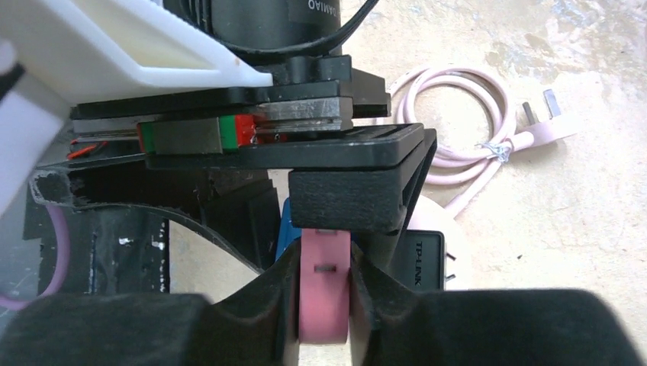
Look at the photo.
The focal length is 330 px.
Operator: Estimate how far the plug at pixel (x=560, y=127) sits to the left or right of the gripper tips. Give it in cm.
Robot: Something like 18.0 cm to the right.
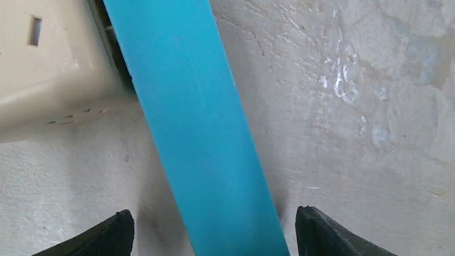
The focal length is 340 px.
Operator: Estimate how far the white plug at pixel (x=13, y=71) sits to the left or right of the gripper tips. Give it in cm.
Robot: Something like 5.3 cm to the left.
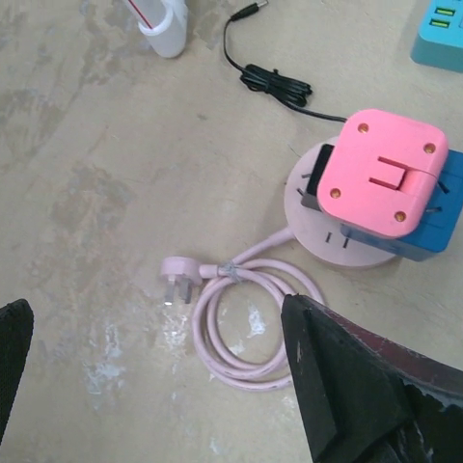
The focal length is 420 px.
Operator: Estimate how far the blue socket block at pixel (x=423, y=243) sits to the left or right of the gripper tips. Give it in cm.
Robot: Something like 14.2 cm to the right.
